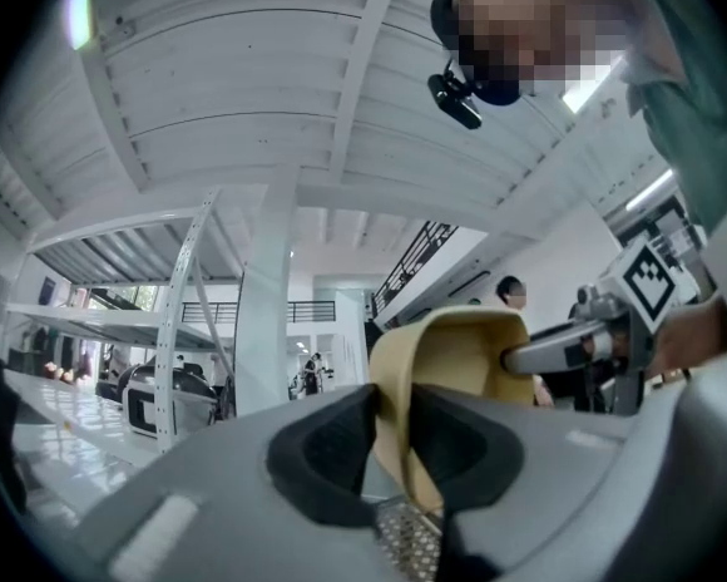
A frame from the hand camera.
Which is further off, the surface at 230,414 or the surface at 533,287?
The surface at 533,287 is farther.

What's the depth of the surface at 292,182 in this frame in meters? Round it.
I'd estimate 1.4 metres.

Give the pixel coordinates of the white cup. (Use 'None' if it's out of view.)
None

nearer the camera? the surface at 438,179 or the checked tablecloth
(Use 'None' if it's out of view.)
None

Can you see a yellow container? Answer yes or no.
Yes.

